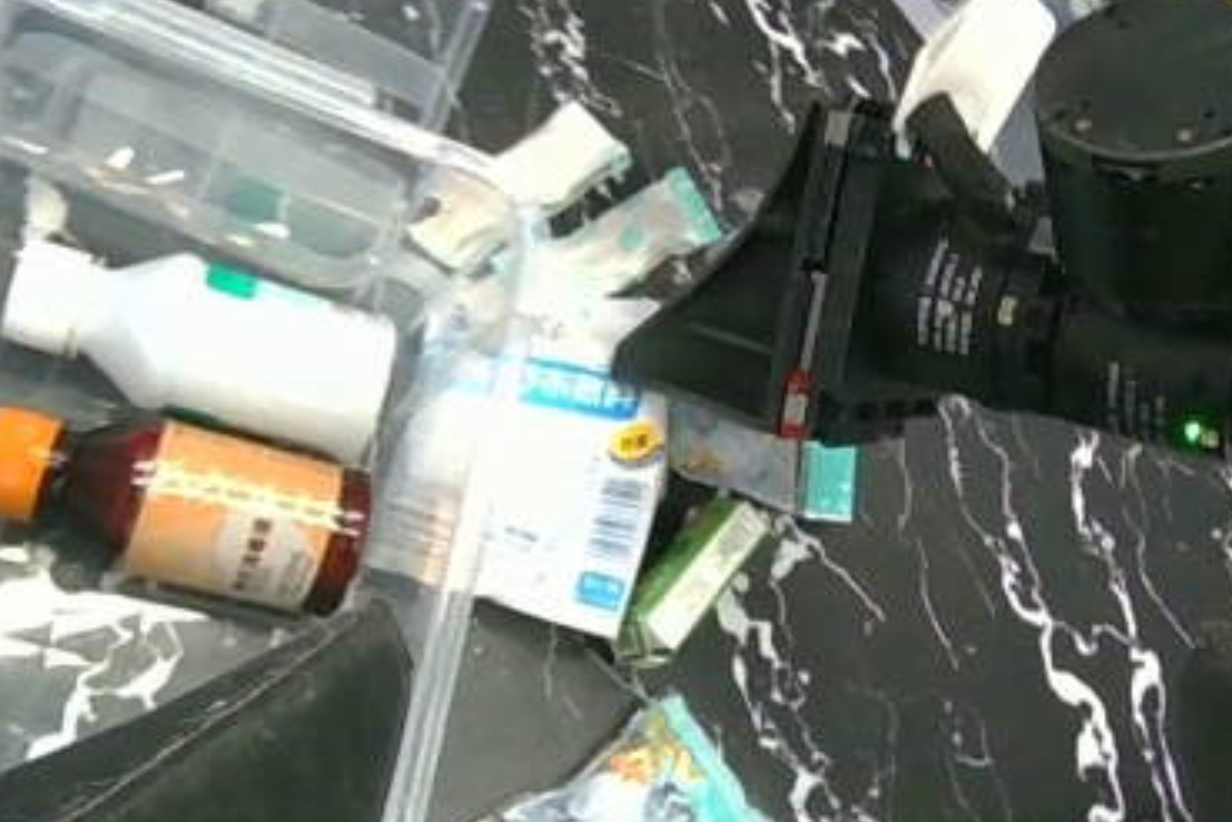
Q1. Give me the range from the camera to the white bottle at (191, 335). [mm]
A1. Its depth is about 357 mm.

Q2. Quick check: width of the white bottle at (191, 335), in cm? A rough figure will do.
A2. Probably around 4 cm.

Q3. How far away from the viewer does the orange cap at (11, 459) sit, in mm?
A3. The orange cap at (11, 459) sits about 333 mm away.

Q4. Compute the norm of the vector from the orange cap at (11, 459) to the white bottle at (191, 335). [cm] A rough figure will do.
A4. Straight line: 5 cm.

